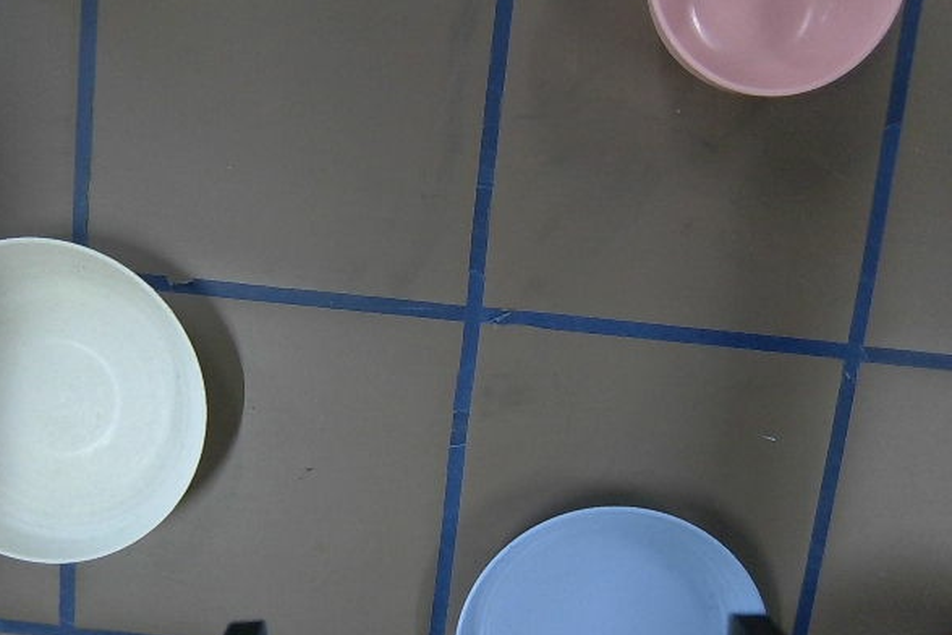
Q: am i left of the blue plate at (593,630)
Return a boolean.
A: True
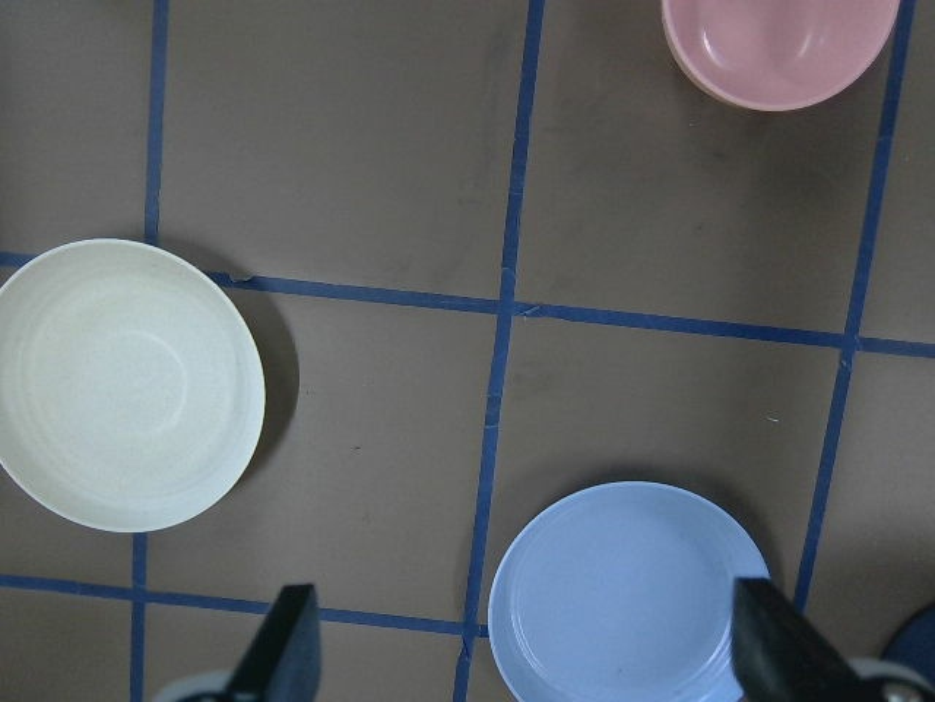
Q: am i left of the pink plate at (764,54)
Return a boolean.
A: True
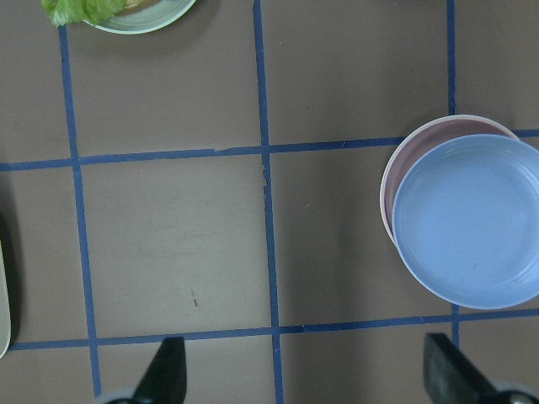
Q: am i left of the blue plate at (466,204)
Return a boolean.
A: True
